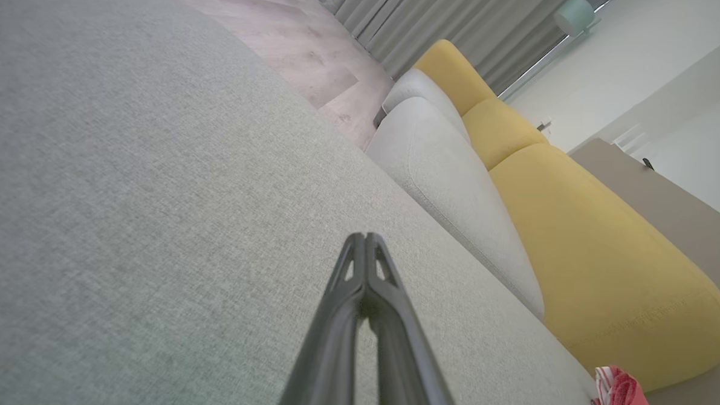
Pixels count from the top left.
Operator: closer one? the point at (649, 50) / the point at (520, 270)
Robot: the point at (520, 270)
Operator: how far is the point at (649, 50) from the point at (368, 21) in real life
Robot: 247.9 cm
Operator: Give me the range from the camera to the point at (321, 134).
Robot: 33.7 cm
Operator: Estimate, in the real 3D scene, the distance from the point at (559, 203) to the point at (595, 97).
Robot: 135.6 cm
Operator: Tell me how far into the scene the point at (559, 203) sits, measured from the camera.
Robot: 106.0 cm
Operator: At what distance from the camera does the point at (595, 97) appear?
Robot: 190.1 cm
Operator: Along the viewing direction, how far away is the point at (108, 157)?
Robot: 14.6 cm
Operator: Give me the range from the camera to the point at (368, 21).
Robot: 326.1 cm
